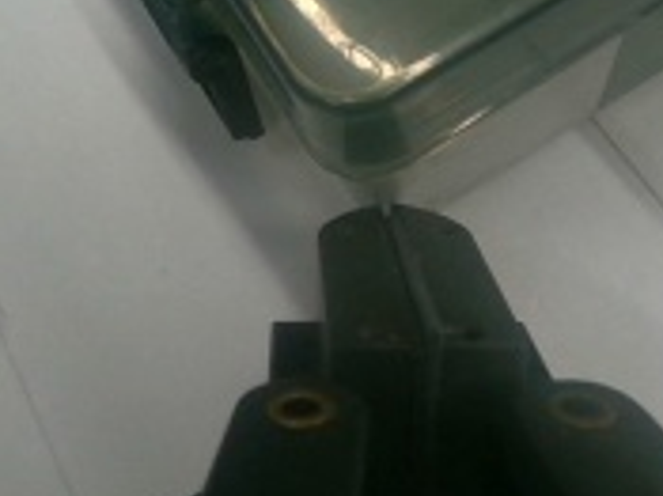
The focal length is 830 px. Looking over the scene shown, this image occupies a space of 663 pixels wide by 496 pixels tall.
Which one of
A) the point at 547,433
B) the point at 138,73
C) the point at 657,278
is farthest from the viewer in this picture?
the point at 138,73

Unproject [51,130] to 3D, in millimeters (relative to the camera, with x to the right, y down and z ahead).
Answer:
(-47, -20, 136)

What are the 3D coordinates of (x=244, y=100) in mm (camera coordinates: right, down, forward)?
(-12, -21, 115)

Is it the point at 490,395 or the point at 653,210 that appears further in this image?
the point at 653,210

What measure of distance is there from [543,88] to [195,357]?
6.2 centimetres

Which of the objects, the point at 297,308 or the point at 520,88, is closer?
the point at 520,88

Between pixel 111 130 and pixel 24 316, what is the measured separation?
0.108 ft

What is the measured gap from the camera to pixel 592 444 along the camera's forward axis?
0.07 metres

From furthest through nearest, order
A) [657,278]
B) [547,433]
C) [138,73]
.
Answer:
[138,73], [657,278], [547,433]

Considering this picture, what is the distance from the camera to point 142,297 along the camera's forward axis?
125 millimetres

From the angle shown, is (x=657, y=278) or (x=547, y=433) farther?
(x=657, y=278)

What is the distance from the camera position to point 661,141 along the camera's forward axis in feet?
0.39

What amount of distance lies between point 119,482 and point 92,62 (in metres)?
0.07

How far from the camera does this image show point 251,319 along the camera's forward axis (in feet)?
0.40

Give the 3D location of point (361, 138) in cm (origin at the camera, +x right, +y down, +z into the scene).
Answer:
(0.3, -1.1, 8.3)

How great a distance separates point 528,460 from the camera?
0.07 m

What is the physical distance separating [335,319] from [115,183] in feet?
0.21

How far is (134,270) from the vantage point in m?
0.13

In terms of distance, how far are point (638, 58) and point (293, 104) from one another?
53 mm

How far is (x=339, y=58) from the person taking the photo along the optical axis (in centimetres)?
8.1

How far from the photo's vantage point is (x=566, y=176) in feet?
0.39

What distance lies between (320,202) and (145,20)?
0.151 ft

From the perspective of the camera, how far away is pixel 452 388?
0.252ft
